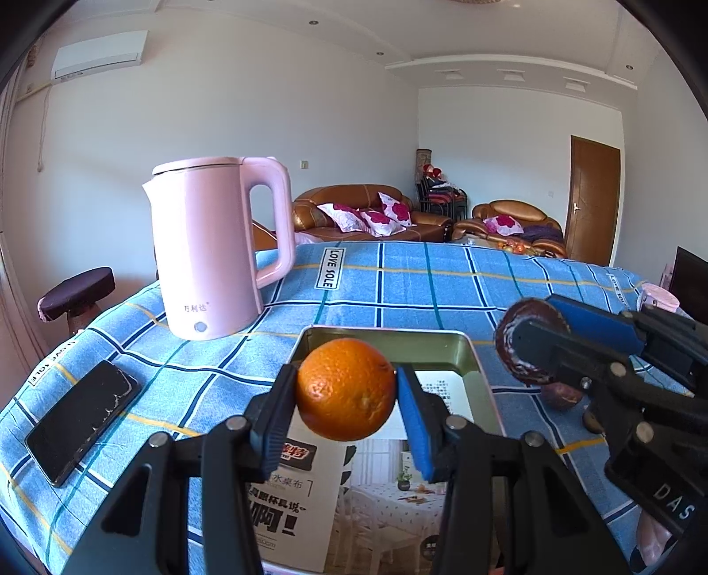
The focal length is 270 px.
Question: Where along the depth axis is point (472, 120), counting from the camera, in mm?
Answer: About 3240 mm.

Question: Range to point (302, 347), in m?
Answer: About 0.226 m.

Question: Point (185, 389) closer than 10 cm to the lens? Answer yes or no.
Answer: No.

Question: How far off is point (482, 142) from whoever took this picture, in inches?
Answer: About 129.7 in.

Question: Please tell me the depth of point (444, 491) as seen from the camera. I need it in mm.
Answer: About 136 mm.

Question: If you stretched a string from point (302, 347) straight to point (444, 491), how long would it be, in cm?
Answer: About 16.0 cm.

